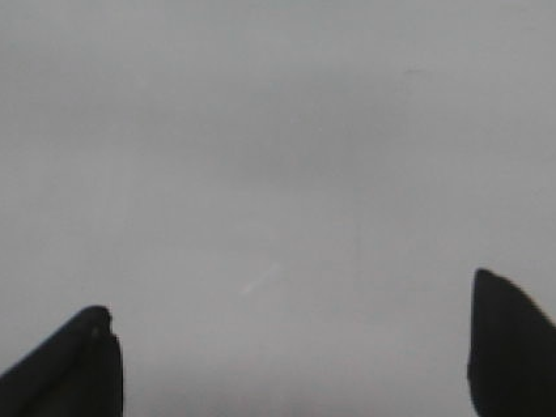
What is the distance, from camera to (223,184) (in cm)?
33.2

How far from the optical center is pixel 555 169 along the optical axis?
0.303 metres

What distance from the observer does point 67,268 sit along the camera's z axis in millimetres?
372

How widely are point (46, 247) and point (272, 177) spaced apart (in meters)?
0.140

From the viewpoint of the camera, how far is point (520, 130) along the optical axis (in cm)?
29.7

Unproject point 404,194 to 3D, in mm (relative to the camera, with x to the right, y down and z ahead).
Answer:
(63, -7, 320)

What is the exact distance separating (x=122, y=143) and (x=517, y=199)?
0.199m

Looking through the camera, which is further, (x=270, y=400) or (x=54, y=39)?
(x=270, y=400)

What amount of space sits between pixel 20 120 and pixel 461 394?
0.280m

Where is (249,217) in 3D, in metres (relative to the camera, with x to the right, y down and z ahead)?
(-0.015, 0.005, 0.339)

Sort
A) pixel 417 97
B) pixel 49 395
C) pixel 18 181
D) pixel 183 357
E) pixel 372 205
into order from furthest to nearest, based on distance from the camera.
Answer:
pixel 183 357
pixel 18 181
pixel 372 205
pixel 417 97
pixel 49 395

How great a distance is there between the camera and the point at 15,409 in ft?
0.268

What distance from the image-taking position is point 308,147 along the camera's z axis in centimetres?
31.6

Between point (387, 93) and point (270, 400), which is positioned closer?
point (387, 93)

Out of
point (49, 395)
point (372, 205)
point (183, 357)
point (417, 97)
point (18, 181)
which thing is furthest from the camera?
point (183, 357)

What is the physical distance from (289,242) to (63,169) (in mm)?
126

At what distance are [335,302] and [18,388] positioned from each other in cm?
27.7

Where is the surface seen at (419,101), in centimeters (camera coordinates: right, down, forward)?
(6.6, -5.0, 29.8)

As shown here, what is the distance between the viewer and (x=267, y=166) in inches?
12.76

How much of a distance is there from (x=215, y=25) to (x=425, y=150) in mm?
116

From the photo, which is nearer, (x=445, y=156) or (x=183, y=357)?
(x=445, y=156)

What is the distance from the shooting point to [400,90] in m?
0.297

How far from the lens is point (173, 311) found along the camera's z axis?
374mm
